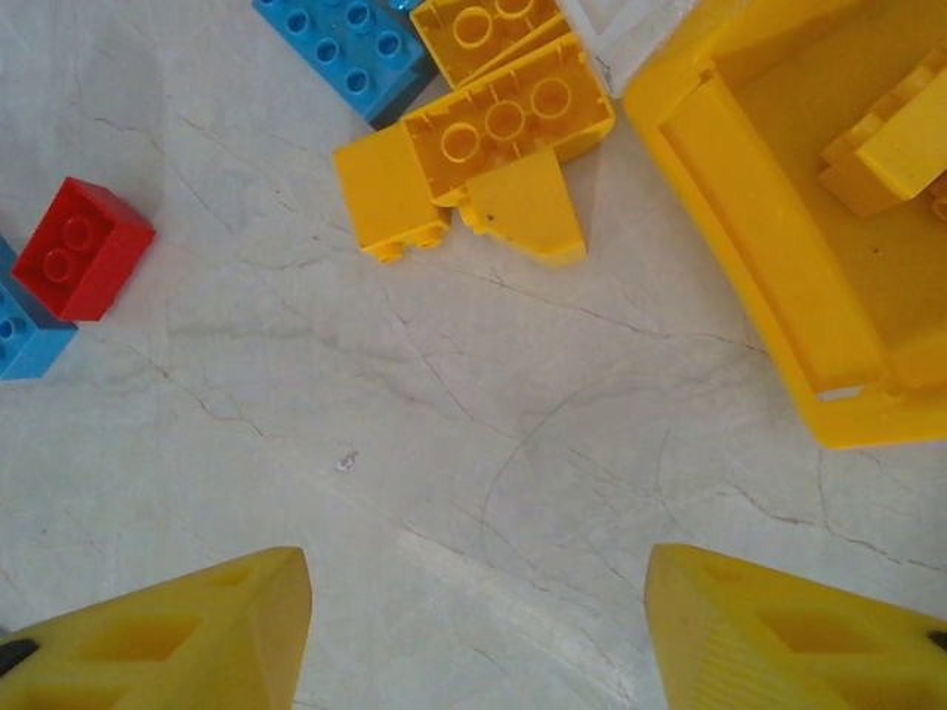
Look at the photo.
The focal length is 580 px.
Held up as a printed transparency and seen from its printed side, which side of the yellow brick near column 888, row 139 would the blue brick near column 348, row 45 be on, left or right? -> Left
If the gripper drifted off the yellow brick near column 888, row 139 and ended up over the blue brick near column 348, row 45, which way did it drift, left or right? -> Left
